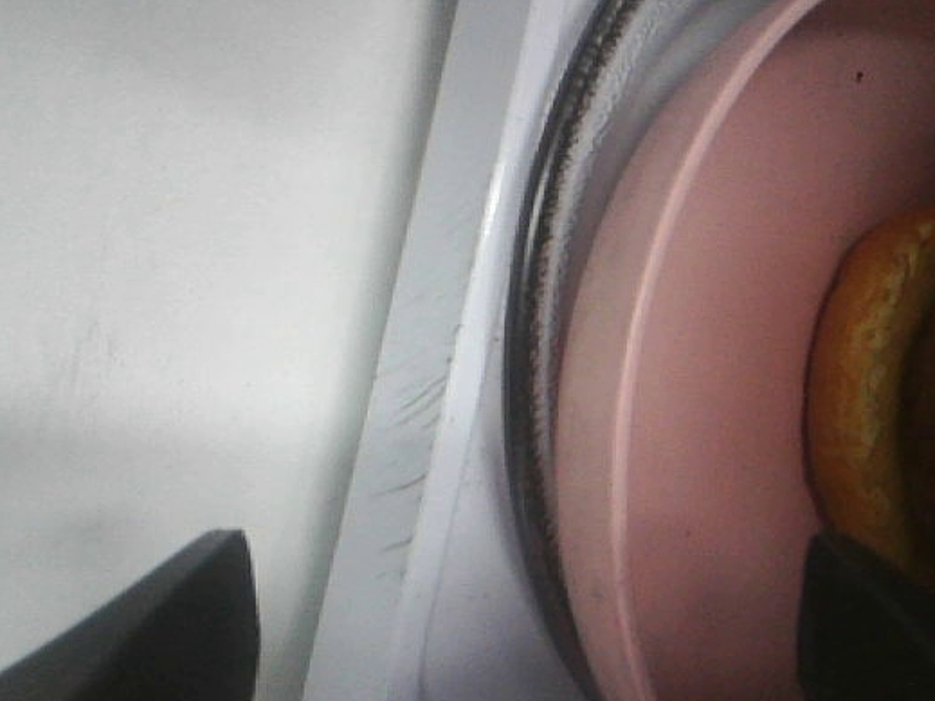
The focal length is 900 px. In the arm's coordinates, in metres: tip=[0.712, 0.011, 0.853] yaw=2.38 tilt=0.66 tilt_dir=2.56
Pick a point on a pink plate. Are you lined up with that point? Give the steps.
Pink plate: at (892, 89)
Spot straight below the gripper: (238, 409)
Gap right in the picture ~ 0.157 m
Gap up in the picture ~ 0.071 m
Picture right, in the arm's axes = (cos(yaw), sin(yaw)) = (cos(2.38), sin(2.38)) = (-0.724, 0.690)
Picture up, in the arm's axes = (-sin(yaw), cos(yaw)) = (-0.690, -0.724)
Move = gap right * picture right + gap up * picture up = 0.157 * (-0.724, 0.690) + 0.071 * (-0.690, -0.724) = (-0.163, 0.057) m
New position = tip + move = (0.712, 0.011) + (-0.163, 0.057) = (0.549, 0.068) m
Length of the move = sqrt((-0.163)**2 + 0.057**2) = 0.173 m
Lined up (within 0.02 m)? 0.173 >= 0.02, so no
